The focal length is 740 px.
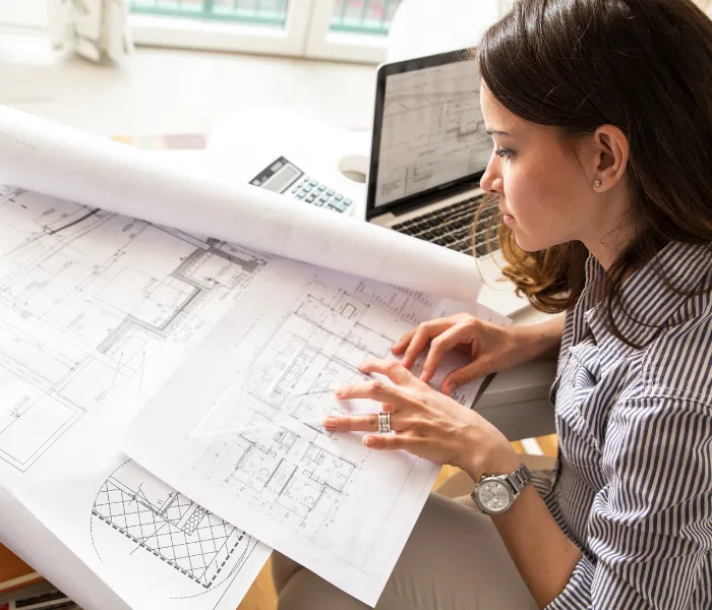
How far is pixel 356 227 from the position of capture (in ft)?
3.05

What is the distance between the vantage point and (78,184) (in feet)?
2.92

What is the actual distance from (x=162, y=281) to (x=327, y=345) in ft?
0.70

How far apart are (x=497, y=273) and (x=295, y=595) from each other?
51 cm

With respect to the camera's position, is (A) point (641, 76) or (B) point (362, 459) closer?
(A) point (641, 76)

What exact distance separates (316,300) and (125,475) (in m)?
0.32

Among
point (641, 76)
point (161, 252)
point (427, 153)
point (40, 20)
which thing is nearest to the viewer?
point (641, 76)

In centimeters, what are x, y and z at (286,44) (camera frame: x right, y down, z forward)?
(-16, -62, 174)

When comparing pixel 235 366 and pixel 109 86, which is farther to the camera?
pixel 109 86

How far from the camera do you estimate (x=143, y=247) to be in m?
0.92

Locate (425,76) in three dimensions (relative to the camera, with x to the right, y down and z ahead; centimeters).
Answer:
(10, -32, 105)

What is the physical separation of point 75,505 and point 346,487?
0.25m

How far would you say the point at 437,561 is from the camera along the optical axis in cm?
88

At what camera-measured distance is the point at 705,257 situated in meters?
0.72

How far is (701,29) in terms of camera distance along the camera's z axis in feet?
2.13

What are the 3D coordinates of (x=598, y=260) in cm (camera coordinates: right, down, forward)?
(28, -5, 84)

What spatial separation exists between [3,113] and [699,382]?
2.71 ft

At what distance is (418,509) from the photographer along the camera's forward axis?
727 millimetres

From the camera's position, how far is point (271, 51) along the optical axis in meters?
1.75

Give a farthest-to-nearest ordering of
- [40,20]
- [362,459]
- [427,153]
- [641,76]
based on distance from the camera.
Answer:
[40,20] → [427,153] → [362,459] → [641,76]

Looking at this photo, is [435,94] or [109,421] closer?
[109,421]

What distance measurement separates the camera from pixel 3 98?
144 cm

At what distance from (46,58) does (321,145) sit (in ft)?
2.24
